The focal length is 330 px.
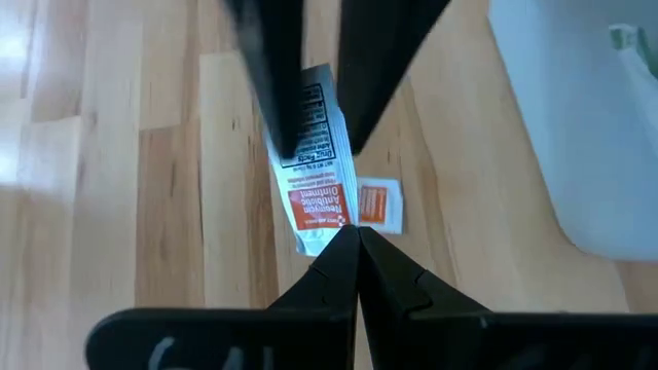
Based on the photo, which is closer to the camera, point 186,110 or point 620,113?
point 620,113

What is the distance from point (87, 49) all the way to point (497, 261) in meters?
0.314

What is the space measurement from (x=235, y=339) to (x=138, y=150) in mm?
224

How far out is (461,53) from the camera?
0.212 m

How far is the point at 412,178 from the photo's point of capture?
7.75 inches

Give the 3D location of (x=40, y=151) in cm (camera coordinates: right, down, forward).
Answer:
(-20.1, -2.5, 22.8)

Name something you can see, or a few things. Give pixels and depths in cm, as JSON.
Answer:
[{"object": "packet", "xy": [324, 228], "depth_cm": 11.5}]

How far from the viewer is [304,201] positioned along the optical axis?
114 mm

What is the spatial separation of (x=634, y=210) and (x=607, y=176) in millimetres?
21

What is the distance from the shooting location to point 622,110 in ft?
0.600

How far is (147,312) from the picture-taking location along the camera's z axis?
3.4cm

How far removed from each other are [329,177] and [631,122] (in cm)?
18.3

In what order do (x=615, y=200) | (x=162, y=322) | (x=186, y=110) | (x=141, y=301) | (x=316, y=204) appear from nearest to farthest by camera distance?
(x=162, y=322)
(x=316, y=204)
(x=615, y=200)
(x=141, y=301)
(x=186, y=110)

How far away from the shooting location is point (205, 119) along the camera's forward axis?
22.1 cm

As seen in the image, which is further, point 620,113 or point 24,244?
point 24,244

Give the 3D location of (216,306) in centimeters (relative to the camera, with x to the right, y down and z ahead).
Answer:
(-6.6, 6.8, 19.1)

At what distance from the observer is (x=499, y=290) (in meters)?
0.177

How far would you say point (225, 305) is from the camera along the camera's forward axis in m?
0.190
